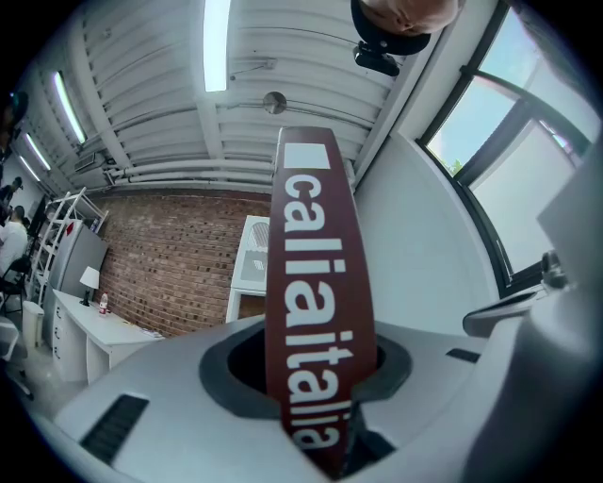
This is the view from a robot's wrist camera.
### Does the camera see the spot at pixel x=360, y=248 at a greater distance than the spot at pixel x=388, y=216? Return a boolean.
false

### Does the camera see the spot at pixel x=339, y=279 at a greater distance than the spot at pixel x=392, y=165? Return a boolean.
false

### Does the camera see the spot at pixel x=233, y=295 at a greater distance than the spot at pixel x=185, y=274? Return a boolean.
false

